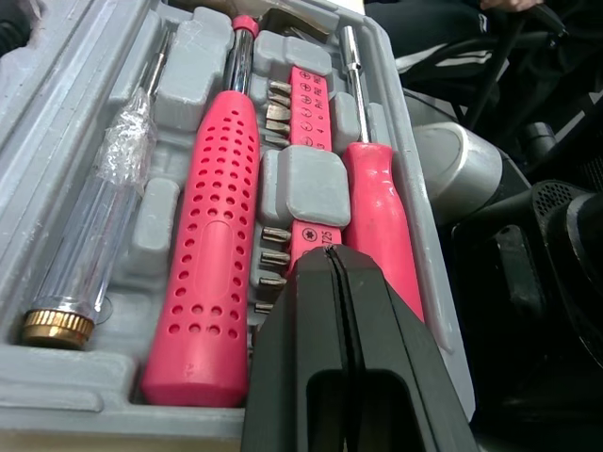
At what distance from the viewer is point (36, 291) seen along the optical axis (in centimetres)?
8.1

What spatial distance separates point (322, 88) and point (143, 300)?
0.356 ft

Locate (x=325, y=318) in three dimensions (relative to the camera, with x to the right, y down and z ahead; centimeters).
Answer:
(0.4, 1.6, 6.6)

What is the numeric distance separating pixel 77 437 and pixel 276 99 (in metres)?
0.121

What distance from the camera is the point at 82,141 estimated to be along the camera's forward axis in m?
0.099

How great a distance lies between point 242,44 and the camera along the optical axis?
14.9cm

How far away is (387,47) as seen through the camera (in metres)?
0.184

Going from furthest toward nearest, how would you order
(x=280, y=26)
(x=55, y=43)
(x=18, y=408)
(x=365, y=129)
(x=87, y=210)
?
1. (x=280, y=26)
2. (x=365, y=129)
3. (x=55, y=43)
4. (x=87, y=210)
5. (x=18, y=408)

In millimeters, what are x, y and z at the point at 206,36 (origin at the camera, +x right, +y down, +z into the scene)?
(-37, -74, 144)

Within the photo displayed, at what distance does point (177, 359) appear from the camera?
7.9 centimetres

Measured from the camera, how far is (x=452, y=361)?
100mm

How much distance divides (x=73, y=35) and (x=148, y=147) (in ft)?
0.156

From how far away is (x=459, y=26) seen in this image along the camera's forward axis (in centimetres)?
80.5

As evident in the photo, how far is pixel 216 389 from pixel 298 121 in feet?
0.315

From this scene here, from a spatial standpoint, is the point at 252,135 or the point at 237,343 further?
the point at 252,135

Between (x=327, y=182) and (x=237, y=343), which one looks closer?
(x=237, y=343)

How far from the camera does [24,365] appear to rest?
7.1 centimetres
